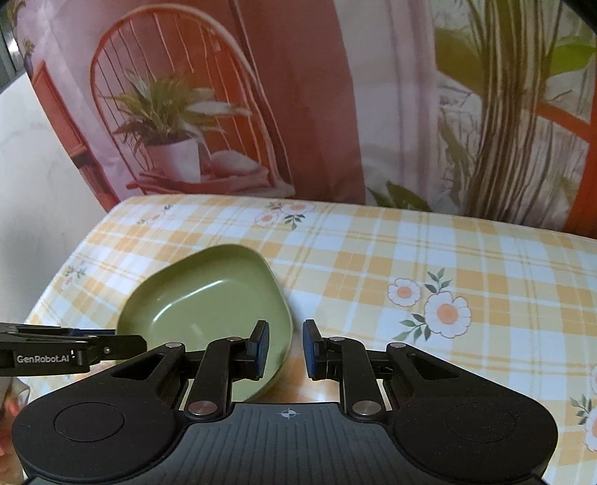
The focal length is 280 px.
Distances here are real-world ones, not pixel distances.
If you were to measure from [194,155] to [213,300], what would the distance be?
0.313m

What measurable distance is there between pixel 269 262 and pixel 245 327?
0.081 m

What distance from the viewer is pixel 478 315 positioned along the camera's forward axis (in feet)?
0.556

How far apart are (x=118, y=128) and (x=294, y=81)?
401 mm

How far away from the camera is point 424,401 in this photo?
55mm

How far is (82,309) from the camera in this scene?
0.283m

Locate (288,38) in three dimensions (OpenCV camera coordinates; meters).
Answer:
(0.001, -0.238, 0.230)

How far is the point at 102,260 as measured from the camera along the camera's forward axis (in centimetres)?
33.9

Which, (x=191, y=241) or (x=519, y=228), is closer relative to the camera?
(x=519, y=228)

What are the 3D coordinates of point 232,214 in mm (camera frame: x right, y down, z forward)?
(-66, -56, 329)

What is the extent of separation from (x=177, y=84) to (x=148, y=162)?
22.0cm

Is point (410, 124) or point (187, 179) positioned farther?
point (187, 179)

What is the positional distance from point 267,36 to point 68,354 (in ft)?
1.115

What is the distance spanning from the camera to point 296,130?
13.01 inches

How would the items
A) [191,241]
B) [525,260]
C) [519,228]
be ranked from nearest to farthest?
1. [525,260]
2. [519,228]
3. [191,241]

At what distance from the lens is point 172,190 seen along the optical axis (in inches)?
20.66

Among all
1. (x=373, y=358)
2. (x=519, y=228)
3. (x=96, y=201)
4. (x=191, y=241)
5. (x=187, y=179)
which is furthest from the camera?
(x=96, y=201)

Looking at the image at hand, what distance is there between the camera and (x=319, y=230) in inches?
10.75

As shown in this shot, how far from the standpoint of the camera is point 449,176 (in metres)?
0.278

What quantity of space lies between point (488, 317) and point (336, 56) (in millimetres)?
281

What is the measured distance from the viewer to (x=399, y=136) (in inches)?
10.80

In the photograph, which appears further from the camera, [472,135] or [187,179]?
[187,179]

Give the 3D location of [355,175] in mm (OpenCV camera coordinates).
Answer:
(90, -111, 346)
